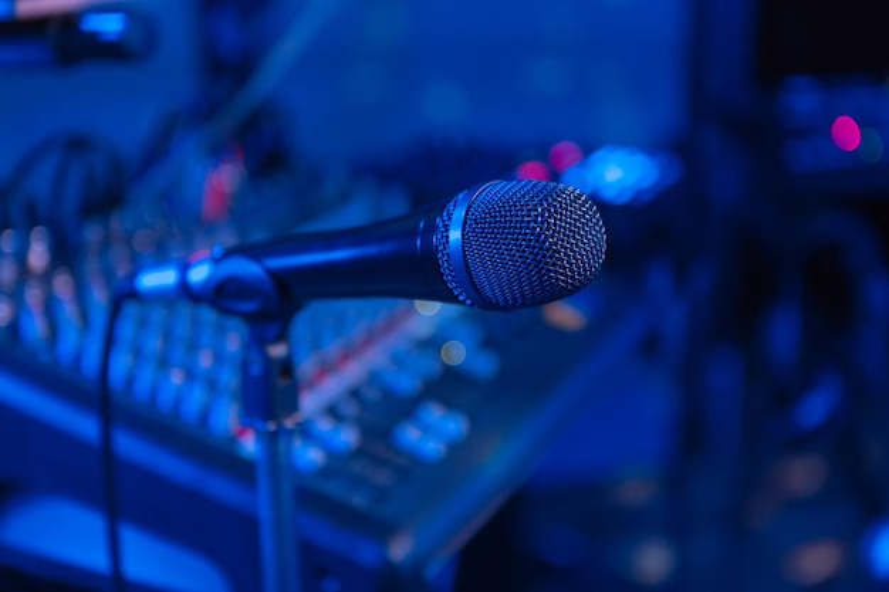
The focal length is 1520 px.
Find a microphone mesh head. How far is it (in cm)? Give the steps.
Location: (523, 244)
Edge pixels: (438, 257), (604, 230)
Span in the image = sqrt((604 - 438)^2 + (257 - 230)^2) = 168 px
Real span ≈ 6.3 cm
Depth = focal length * real span / span in the image = 1520 * 6.3 / 168 = 57.0 cm
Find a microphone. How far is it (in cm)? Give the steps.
Location: (409, 257)
Edge pixels: (128, 287), (601, 236)
Span in the image = sqrt((601 - 128)^2 + (287 - 236)^2) = 476 px
Real span ≈ 18.2 cm
Depth = focal length * real span / span in the image = 1520 * 18.2 / 476 = 58.1 cm
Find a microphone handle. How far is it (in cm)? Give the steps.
Location: (357, 261)
Edge pixels: (220, 259), (436, 259)
Span in the image = 436 - 220 = 216 px
Real span ≈ 8.6 cm
Depth = focal length * real span / span in the image = 1520 * 8.6 / 216 = 60.5 cm
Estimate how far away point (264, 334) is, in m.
0.660
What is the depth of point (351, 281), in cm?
61.4
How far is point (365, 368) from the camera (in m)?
0.899
